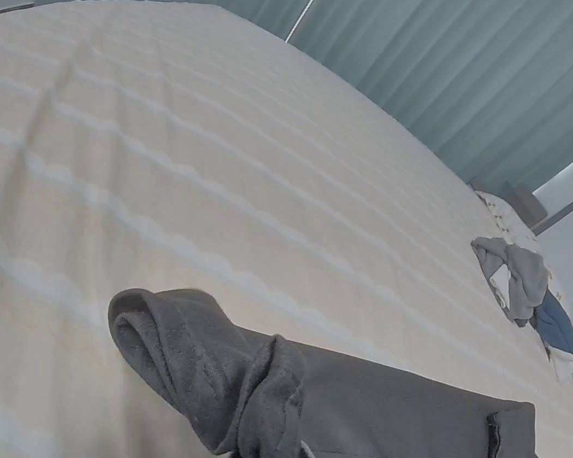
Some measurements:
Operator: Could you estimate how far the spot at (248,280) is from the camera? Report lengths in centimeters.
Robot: approximately 20.5 cm
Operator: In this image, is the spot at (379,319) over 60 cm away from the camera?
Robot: no
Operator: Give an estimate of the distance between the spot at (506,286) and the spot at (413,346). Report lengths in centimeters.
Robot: approximately 45.2 cm
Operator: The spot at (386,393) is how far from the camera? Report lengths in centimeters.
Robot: approximately 19.1 cm
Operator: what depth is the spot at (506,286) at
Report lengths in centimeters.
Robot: approximately 53.4 cm
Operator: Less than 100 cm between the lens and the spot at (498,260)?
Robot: yes
